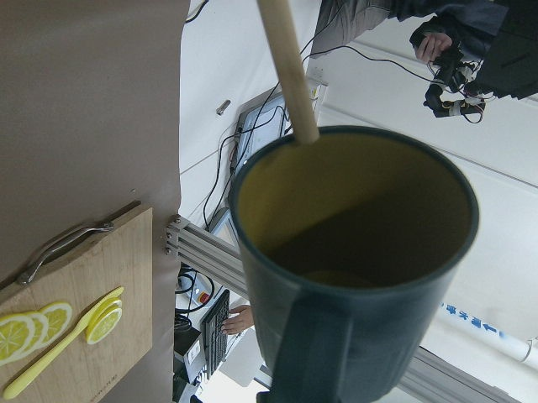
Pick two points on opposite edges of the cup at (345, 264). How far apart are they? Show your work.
Physical size ≈ 6.8 cm
Edge pixels: (246, 279), (469, 246)
Apparent size = √((469 − 246)² + (279 − 246)²) = 225 px
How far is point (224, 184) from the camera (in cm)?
98.7
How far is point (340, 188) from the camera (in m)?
0.166
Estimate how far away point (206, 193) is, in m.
0.920
